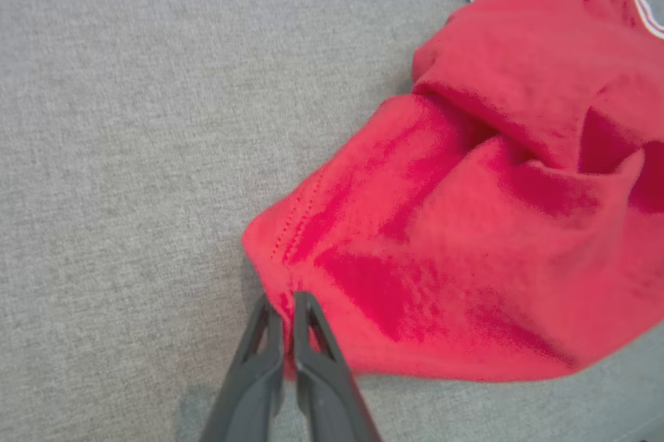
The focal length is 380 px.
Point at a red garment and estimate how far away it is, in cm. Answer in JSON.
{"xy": [544, 193], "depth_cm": 13.8}
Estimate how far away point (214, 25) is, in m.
0.178
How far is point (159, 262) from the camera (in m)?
0.145
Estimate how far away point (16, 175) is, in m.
0.140
